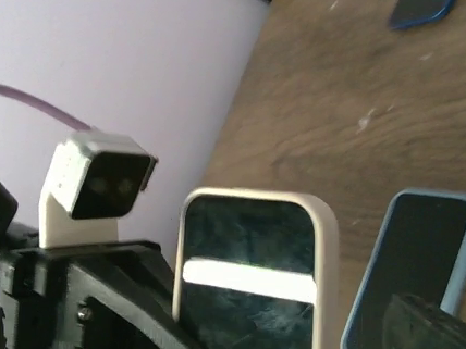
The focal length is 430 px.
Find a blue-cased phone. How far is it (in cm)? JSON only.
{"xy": [415, 276], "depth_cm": 32.2}
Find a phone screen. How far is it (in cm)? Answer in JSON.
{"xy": [252, 341], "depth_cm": 16.3}
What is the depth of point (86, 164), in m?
0.208
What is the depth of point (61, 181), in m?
0.219
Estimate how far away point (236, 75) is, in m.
0.870
